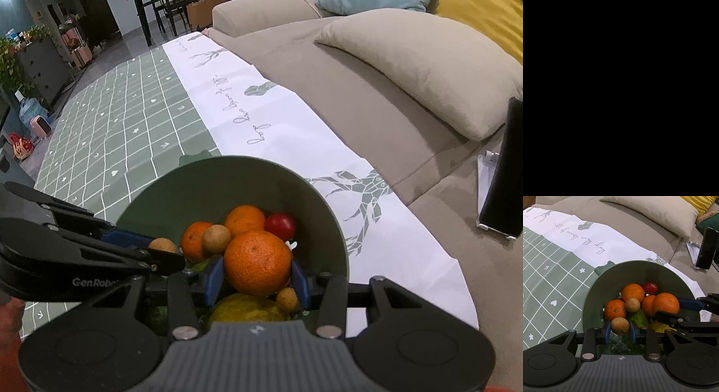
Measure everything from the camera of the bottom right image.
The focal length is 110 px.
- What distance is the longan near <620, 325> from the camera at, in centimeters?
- Estimated at 14.4 cm.
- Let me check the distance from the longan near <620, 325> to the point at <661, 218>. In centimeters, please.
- Straight line: 40.5 cm.
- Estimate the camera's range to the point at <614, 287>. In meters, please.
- Its depth is about 0.206 m.
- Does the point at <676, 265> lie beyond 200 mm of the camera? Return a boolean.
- true
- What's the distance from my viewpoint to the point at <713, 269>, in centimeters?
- 35.1 cm, roughly.
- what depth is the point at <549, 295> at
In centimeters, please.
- Close to 21.5 cm.
